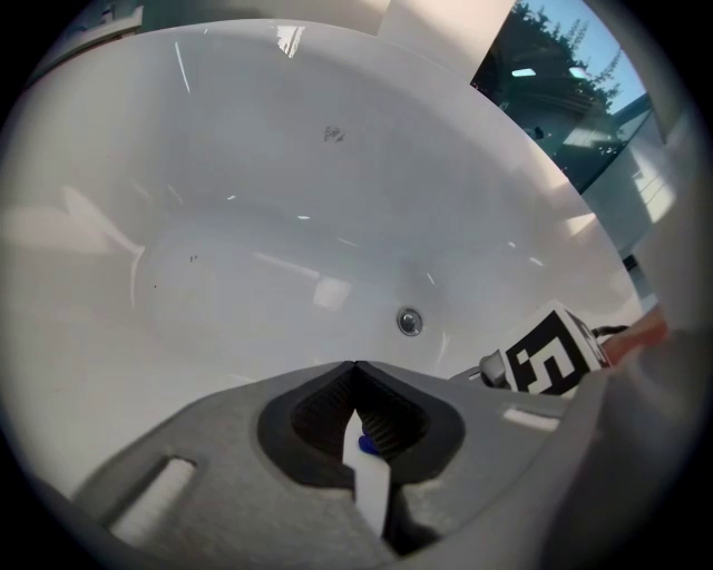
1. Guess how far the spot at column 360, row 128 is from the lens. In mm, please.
265mm.
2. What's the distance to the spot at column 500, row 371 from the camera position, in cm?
9.9cm.
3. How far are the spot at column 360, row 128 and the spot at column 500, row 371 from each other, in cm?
42.7cm.
